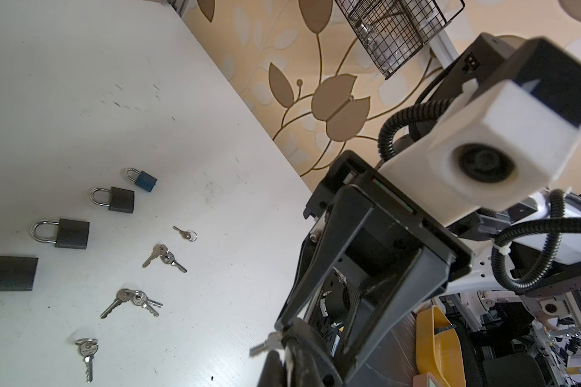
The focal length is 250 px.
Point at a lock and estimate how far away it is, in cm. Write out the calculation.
Position in the image: (72, 233)
Edges: (58, 247), (60, 219)
Apparent size = √((60 - 58)² + (247 - 219)²) = 28 px
True size ≈ 3.1 cm
Distance from the camera = focal length · true size / apparent size = 250 · 3.1 / 28 = 27.7 cm
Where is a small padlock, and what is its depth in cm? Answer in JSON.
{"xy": [15, 272], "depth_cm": 25.1}
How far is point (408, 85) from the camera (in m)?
0.574
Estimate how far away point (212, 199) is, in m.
0.468
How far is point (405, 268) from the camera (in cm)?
13.6
